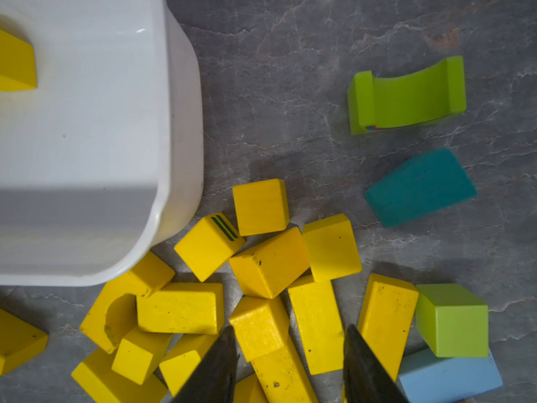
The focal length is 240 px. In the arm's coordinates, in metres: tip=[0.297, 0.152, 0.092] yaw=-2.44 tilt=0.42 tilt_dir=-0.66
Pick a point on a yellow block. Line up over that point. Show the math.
Yellow block: pixel (211, 242)
Going straight down, the gripper lands at: (297, 280)
Error right in the image ≈ -0.053 m
Error up in the image ≈ 0.027 m
Image right, in the arm's axes = (cos(yaw), sin(yaw)) = (cos(-2.44), sin(-2.44)) = (-0.764, -0.645)
Image up, in the arm's axes = (-sin(yaw), cos(yaw)) = (0.645, -0.764)
Move = error right * image right + error up * image up = -0.053 * (-0.764, -0.645) + 0.027 * (0.645, -0.764) = (0.058, 0.014) m
Goal = tip + move = (0.297, 0.152) + (0.058, 0.014) = (0.355, 0.166) m
Distance to move = sqrt(0.058^2 + 0.014^2) = 0.060 m
Lined up before the move (within 0.02 m)? 0.060 >= 0.02, so no
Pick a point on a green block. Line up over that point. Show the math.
Green block: pixel (451, 312)
Going straight down, the gripper lands at: (297, 280)
Error right in the image ≈ 0.092 m
Error up in the image ≈ -0.009 m
Image right, in the arm's axes = (cos(yaw), sin(yaw)) = (cos(-2.44), sin(-2.44)) = (-0.764, -0.645)
Image up, in the arm's axes = (-sin(yaw), cos(yaw)) = (0.645, -0.764)
Move = error right * image right + error up * image up = 0.092 * (-0.764, -0.645) + (-0.009) * (0.645, -0.764) = (-0.076, -0.052) m
Goal = tip + move = (0.297, 0.152) + (-0.076, -0.052) = (0.221, 0.100) m
Distance to move = sqrt((-0.076)^2 + (-0.052)^2) = 0.092 m
Lined up before the move (within 0.02 m)? 0.092 >= 0.02, so no
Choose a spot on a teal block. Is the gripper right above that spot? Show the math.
Teal block: pixel (428, 184)
Going straight down, the gripper lands at: (297, 280)
Error right in the image ≈ 0.075 m
Error up in the image ≈ 0.061 m
Image right, in the arm's axes = (cos(yaw), sin(yaw)) = (cos(-2.44), sin(-2.44)) = (-0.764, -0.645)
Image up, in the arm's axes = (-sin(yaw), cos(yaw)) = (0.645, -0.764)
Move = error right * image right + error up * image up = 0.075 * (-0.764, -0.645) + 0.061 * (0.645, -0.764) = (-0.018, -0.095) m
Goal = tip + move = (0.297, 0.152) + (-0.018, -0.095) = (0.279, 0.057) m
Distance to move = sqrt((-0.018)^2 + (-0.095)^2) = 0.097 m
Lined up (within 0.02 m)? 0.097 >= 0.02, so no
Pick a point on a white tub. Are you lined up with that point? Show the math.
White tub: pixel (75, 168)
Going straight down, the gripper lands at: (297, 280)
Error right in the image ≈ -0.173 m
Error up in the image ≈ 0.071 m
Image right, in the arm's axes = (cos(yaw), sin(yaw)) = (cos(-2.44), sin(-2.44)) = (-0.764, -0.645)
Image up, in the arm's axes = (-sin(yaw), cos(yaw)) = (0.645, -0.764)
Move = error right * image right + error up * image up = -0.173 * (-0.764, -0.645) + 0.071 * (0.645, -0.764) = (0.178, 0.057) m
Goal = tip + move = (0.297, 0.152) + (0.178, 0.057) = (0.475, 0.209) m
Distance to move = sqrt(0.178^2 + 0.057^2) = 0.187 m
Lined up (within 0.02 m)? 0.187 >= 0.02, so no
